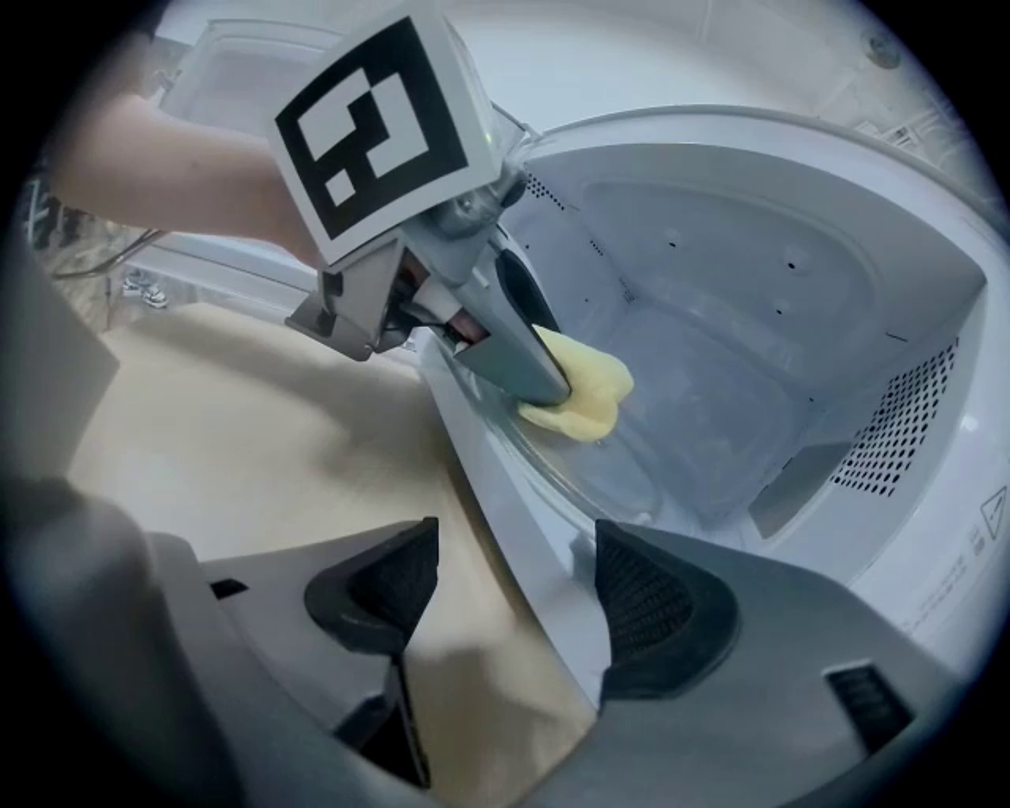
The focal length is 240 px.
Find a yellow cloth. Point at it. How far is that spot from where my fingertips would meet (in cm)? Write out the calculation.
Where the fingertips would meet: pixel (494, 514), depth: about 10.7 cm
Yellow cloth: pixel (583, 393), depth: about 14.8 cm
Ahead = object depth - fingertip depth = 14.8 - 10.7 = 4.1 cm
Right of the fingertips: about 5.4 cm
Down from the fingertips: about -5.9 cm
Total distance = sqrt(ahead^2 + right^2 + down^2) = sqrt(4.1^2 + 5.4^2 + (-5.9)^2) = 9.0 cm
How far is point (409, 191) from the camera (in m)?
0.061
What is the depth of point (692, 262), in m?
0.179
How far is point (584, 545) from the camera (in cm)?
9.3
